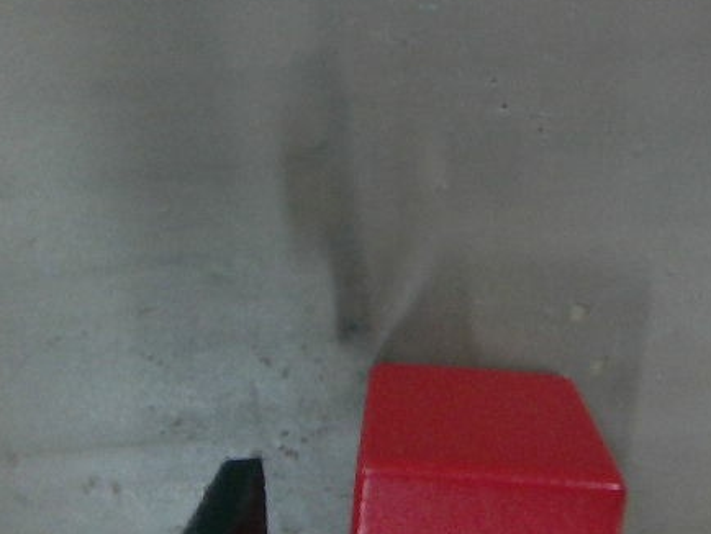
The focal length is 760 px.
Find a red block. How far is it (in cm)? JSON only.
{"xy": [489, 480], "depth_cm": 13.8}
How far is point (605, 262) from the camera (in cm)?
17.9
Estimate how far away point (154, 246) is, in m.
0.18
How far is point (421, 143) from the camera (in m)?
0.17
